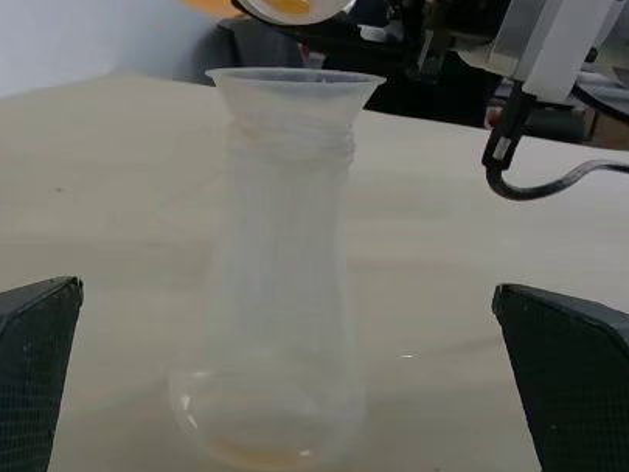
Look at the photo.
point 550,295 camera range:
9.7 centimeters
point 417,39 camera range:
26.9 centimeters
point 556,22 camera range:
24.9 centimeters
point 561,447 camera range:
8.4 centimeters
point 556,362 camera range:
8.8 centimeters
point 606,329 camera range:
7.9 centimeters
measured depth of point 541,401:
9.1 centimeters
